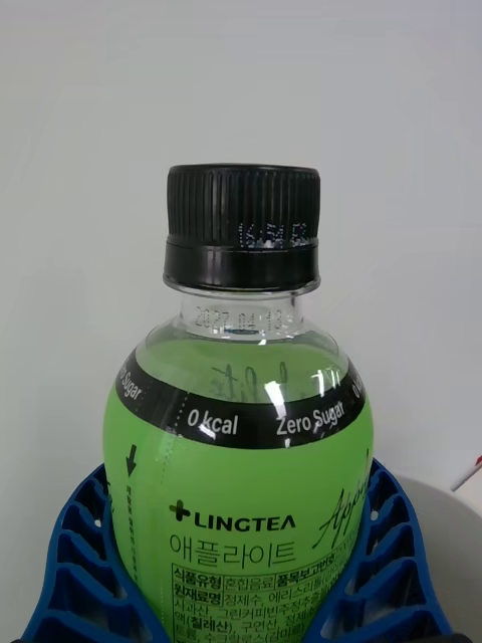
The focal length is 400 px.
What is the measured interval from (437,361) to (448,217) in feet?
0.595

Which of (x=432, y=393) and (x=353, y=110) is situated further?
(x=432, y=393)

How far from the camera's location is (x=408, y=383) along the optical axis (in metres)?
0.466

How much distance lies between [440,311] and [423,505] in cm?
21.3

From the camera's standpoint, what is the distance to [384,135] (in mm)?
316

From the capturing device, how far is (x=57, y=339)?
0.723 ft

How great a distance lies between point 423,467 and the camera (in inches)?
21.51

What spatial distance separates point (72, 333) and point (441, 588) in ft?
1.404

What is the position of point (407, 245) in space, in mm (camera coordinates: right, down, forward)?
(161, -75, 379)

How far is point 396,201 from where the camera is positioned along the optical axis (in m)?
0.349

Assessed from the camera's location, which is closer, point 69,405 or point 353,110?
point 69,405

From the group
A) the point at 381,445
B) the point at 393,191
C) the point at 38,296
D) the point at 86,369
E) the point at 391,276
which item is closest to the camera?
the point at 38,296

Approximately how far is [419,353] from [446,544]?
19.8 cm

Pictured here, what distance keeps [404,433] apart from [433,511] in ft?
0.351

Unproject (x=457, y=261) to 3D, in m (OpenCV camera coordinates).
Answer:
(0.244, -0.069, 0.439)

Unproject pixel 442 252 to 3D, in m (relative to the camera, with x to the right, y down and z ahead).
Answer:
(0.215, -0.075, 0.415)

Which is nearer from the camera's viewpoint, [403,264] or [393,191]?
[393,191]

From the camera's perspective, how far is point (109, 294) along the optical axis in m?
0.227

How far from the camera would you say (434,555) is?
0.398m

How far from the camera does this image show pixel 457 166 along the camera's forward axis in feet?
1.246

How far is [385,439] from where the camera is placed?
0.472 metres

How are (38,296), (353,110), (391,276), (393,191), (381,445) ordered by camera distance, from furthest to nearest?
(381,445) → (391,276) → (393,191) → (353,110) → (38,296)

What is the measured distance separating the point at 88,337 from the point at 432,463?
0.527 metres
